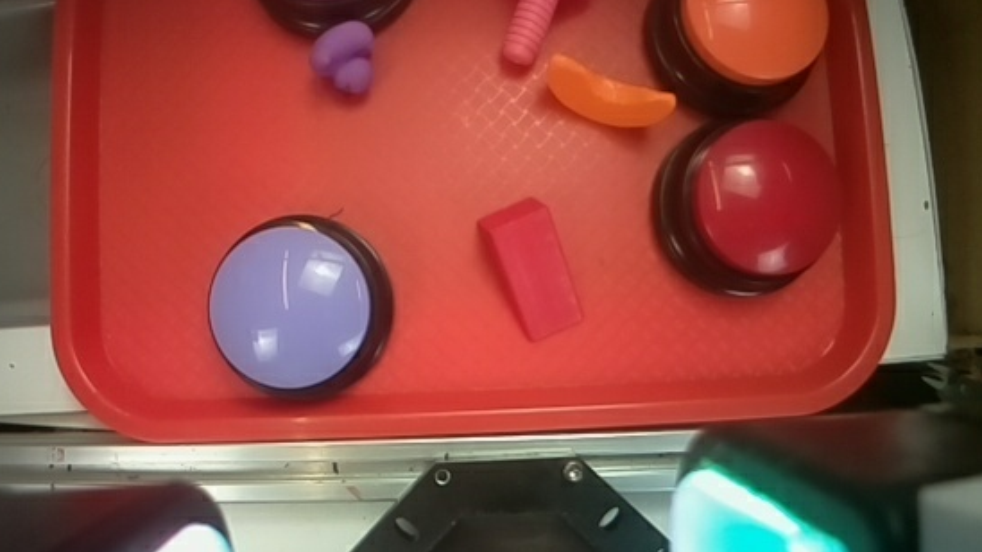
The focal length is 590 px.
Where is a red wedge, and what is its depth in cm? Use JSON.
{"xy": [533, 266], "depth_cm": 27.5}
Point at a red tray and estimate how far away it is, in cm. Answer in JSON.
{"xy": [111, 393], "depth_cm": 27.8}
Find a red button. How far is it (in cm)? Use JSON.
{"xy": [751, 201], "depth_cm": 25.7}
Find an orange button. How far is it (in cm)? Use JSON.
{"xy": [739, 22], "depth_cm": 25.5}
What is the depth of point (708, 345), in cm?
29.0
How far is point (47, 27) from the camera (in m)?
0.29
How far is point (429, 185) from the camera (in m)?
0.29
